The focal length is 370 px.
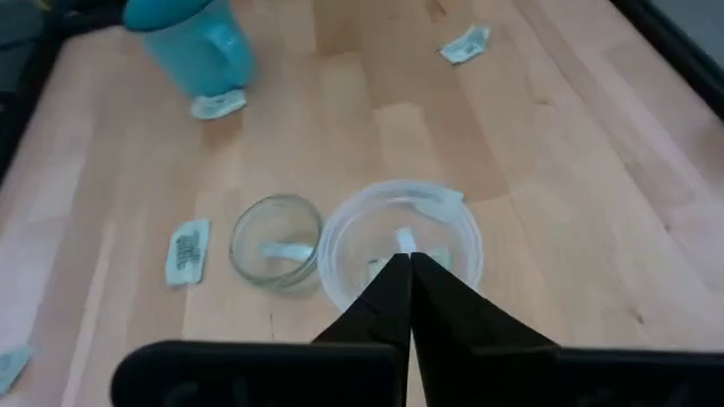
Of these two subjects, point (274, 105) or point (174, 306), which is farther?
point (274, 105)

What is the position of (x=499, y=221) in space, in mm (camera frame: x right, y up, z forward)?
(108, -11, 293)

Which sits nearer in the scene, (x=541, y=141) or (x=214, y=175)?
(x=541, y=141)

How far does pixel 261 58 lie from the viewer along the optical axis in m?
0.450

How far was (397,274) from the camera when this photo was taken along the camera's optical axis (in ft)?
0.291

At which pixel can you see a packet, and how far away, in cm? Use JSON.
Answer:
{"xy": [217, 104], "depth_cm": 41.1}

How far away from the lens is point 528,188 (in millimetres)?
304

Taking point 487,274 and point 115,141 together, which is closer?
point 487,274

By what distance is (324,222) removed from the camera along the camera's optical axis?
12.52 inches

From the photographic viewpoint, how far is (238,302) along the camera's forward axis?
0.964 ft

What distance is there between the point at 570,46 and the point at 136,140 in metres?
0.483

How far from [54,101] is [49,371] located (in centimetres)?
36.2

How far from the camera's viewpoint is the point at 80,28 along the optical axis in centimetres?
54.5

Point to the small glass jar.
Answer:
(274, 239)

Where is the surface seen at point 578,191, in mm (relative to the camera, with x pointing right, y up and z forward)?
(173, 13, 295)

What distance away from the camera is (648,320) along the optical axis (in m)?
0.241

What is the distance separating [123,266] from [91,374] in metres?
0.090

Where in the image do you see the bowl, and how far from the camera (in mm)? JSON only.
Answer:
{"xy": [402, 242], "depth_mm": 290}

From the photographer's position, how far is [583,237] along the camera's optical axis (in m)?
0.276

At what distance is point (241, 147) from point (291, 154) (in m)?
0.058
